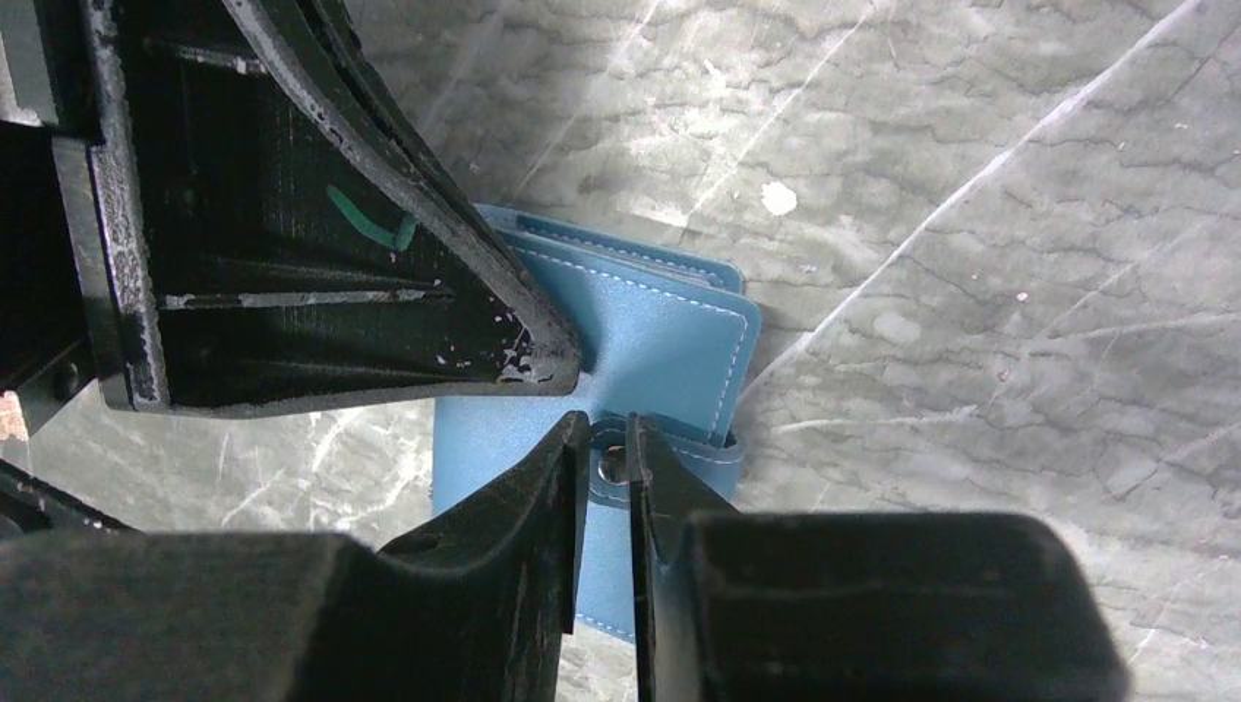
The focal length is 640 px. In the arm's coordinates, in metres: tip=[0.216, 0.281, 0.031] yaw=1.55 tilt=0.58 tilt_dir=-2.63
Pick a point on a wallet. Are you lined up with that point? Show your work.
Wallet: pixel (665, 321)
Spot straight below the gripper: (614, 418)
Gap right in the image ≈ 0.011 m
Gap up in the image ≈ 0.026 m
Image right, in the arm's axes = (cos(yaw), sin(yaw)) = (cos(1.55), sin(1.55)) = (0.021, 1.000)
Image up, in the arm's axes = (-sin(yaw), cos(yaw)) = (-1.000, 0.021)
Move = gap right × image right + gap up × image up = 0.011 × (0.021, 1.000) + 0.026 × (-1.000, 0.021) = (-0.026, 0.012) m
New position = tip + move = (0.216, 0.281) + (-0.026, 0.012) = (0.190, 0.293) m
Length of the move = √((-0.026)² + 0.012²) = 0.029 m
Lined up (within 0.02 m)? 0.029 ≥ 0.02, so no
